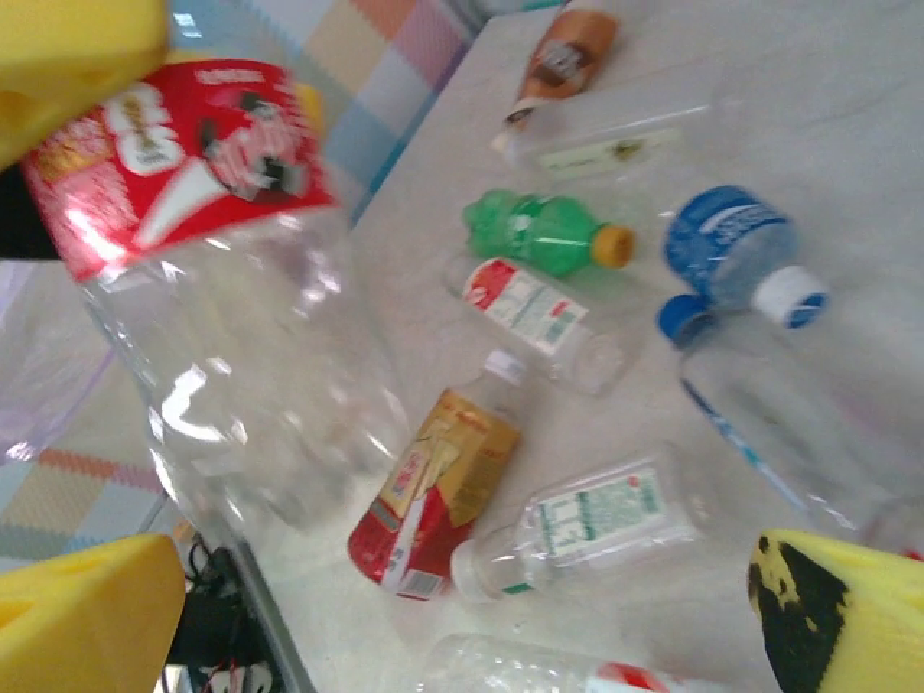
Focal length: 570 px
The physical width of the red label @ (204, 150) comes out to 1.1 in.
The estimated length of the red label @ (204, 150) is 2.1 in.
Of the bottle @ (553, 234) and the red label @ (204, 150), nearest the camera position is the red label.
